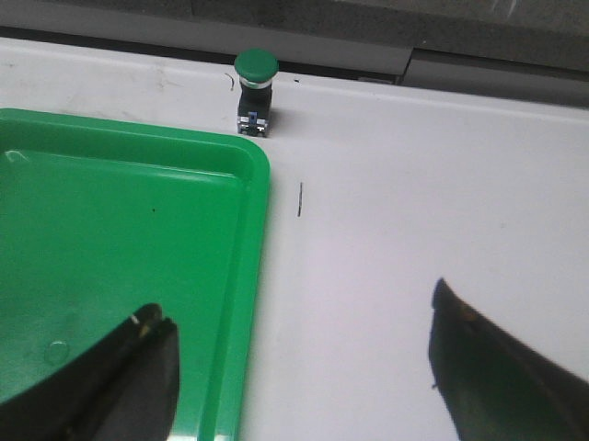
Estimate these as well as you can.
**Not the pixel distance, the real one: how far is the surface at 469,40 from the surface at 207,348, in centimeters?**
37.2 centimeters

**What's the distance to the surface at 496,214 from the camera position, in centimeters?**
42.2 centimeters

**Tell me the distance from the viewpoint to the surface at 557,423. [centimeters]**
6.3 centimeters

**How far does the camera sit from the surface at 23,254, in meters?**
0.351 meters

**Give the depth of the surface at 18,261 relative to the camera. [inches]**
13.7 inches

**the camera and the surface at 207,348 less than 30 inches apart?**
yes

